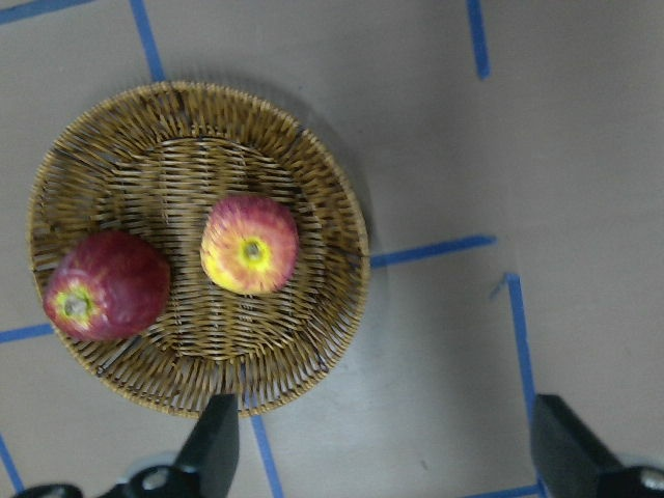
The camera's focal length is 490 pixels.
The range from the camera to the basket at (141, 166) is 14.7 inches.
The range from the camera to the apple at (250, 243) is 12.9 inches.
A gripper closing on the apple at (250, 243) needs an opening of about 2.6 inches.
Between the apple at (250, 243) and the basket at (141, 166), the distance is 4.7 inches.
